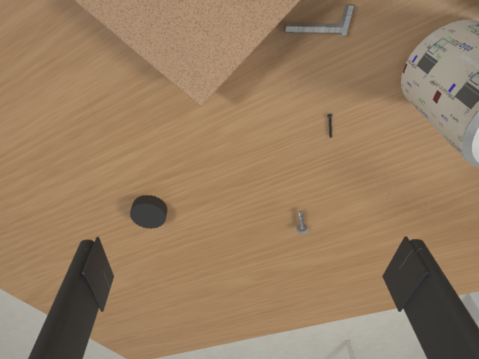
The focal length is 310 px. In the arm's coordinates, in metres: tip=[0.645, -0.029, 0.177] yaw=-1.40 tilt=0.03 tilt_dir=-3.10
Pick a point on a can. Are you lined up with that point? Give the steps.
Can: at (457, 86)
Where the gripper would land: (234, 55)
Offset right in the image ≈ 0.153 m
Offset up in the image ≈ 0.003 m
Image right, in the arm's axes = (cos(yaw), sin(yaw)) = (cos(-1.40), sin(-1.40)) = (0.170, -0.985)
Image up, in the arm's axes = (-sin(yaw), cos(yaw)) = (0.985, 0.170)
Move = offset right × image right + offset up × image up = 0.153 × (0.170, -0.985) + 0.003 × (0.985, 0.170) = (0.029, -0.150) m
Target = tip + move = (0.645, -0.029) + (0.029, -0.150) = (0.674, -0.179) m
Length of the move = √(0.029² + (-0.150)²) = 0.153 m
Lined up (within 0.02 m)? 0.153 ≥ 0.02, so no
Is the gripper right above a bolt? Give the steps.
Bolt: at (330, 124)
Where the gripper would land: (234, 55)
Offset right in the image ≈ 0.099 m
Offset up in the image ≈ -0.066 m
Image right, in the arm's axes = (cos(yaw), sin(yaw)) = (cos(-1.40), sin(-1.40)) = (0.170, -0.985)
Image up, in the arm's axes = (-sin(yaw), cos(yaw)) = (0.985, 0.170)
Move = offset right × image right + offset up × image up = 0.099 × (0.170, -0.985) + (-0.066) × (0.985, 0.170) = (-0.048, -0.109) m
Target = tip + move = (0.645, -0.029) + (-0.048, -0.109) = (0.597, -0.138) m
Length of the move = √((-0.048)² + (-0.109)²) = 0.119 m
Lined up (within 0.02 m)? 0.119 ≥ 0.02, so no
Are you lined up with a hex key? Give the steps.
Hex key: at (323, 26)
Where the gripper would land: (234, 55)
Offset right in the image ≈ 0.072 m
Offset up in the image ≈ 0.024 m
Image right, in the arm's axes = (cos(yaw), sin(yaw)) = (cos(-1.40), sin(-1.40)) = (0.170, -0.985)
Image up, in the arm's axes = (-sin(yaw), cos(yaw)) = (0.985, 0.170)
Move = offset right × image right + offset up × image up = 0.072 × (0.170, -0.985) + 0.024 × (0.985, 0.170) = (0.036, -0.067) m
Target = tip + move = (0.645, -0.029) + (0.036, -0.067) = (0.681, -0.096) m
Length of the move = √(0.036² + (-0.067)²) = 0.076 m
Lined up (within 0.02 m)? 0.076 ≥ 0.02, so no
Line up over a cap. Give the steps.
Cap: at (148, 212)
Where the gripper would land: (234, 55)
Offset right in the image ≈ -0.102 m
Offset up in the image ≈ -0.177 m
Image right, in the arm's axes = (cos(yaw), sin(yaw)) = (cos(-1.40), sin(-1.40)) = (0.170, -0.985)
Image up, in the arm's axes = (-sin(yaw), cos(yaw)) = (0.985, 0.170)
Move = offset right × image right + offset up × image up = -0.102 × (0.170, -0.985) + (-0.177) × (0.985, 0.170) = (-0.192, 0.070) m
Target = tip + move = (0.645, -0.029) + (-0.192, 0.070) = (0.453, 0.041) m
Length of the move = √((-0.192)² + 0.070²) = 0.204 m
Lined up already (within 0.02 m)? 0.204 ≥ 0.02, so no
